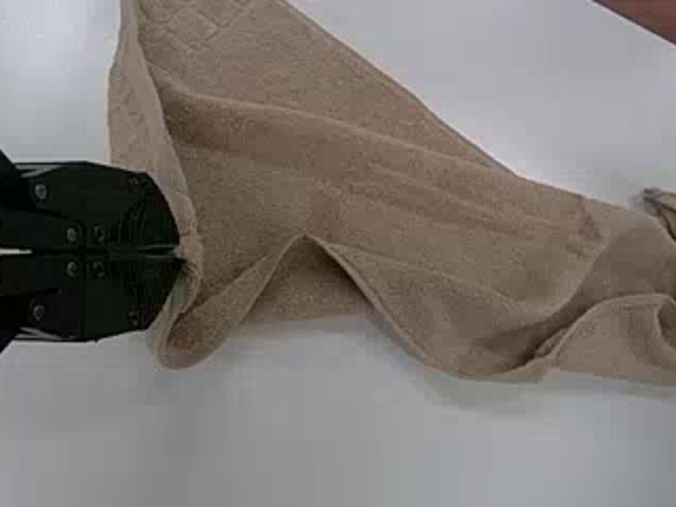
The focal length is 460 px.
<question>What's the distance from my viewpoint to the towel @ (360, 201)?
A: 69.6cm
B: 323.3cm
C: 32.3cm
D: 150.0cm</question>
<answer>C</answer>
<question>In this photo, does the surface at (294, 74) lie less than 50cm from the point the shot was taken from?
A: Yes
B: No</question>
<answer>A</answer>
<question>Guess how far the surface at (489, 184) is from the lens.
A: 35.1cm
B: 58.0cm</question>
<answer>A</answer>
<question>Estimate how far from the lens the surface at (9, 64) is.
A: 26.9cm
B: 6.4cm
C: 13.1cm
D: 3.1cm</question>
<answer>A</answer>
